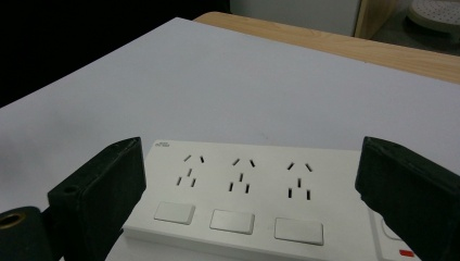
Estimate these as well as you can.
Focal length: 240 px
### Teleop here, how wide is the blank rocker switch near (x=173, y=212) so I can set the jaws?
1.3 cm

